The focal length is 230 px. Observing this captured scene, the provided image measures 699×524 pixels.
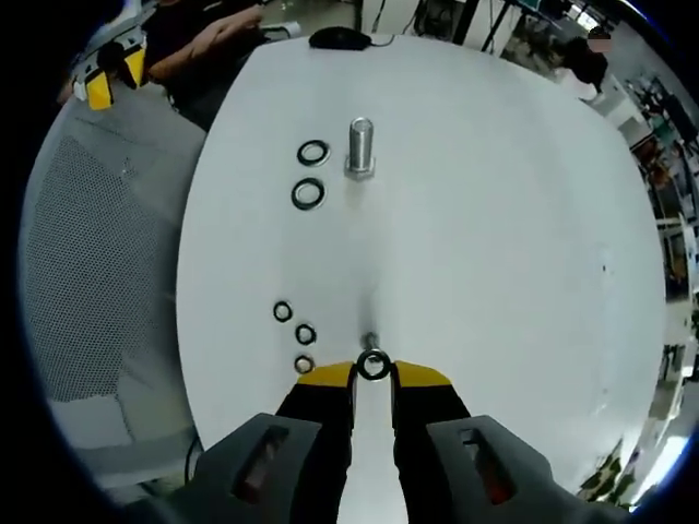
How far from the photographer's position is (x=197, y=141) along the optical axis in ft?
0.746

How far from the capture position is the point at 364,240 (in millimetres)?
213

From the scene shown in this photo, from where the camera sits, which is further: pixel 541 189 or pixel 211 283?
pixel 541 189

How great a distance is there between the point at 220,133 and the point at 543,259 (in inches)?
17.66

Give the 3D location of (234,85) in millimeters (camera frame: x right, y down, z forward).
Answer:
(-220, -295, 256)

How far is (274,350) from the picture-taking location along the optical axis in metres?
0.191

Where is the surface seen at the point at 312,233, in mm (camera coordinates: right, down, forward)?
(-49, -26, 213)

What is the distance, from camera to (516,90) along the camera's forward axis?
281 mm

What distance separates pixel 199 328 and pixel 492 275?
311 mm

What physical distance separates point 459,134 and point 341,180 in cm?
16.4

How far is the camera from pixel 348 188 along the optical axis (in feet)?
0.729

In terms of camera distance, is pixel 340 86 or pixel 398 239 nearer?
pixel 398 239

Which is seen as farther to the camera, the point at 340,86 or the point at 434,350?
the point at 340,86

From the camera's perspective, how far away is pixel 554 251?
22.1cm

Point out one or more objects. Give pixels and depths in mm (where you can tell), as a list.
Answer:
- small thin stud (369, 342): 194 mm
- small washer (375, 366)
- desk (492, 219): 223 mm

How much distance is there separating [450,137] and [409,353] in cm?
25.0

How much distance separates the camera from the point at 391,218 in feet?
0.715

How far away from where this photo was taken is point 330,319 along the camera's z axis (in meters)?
0.199
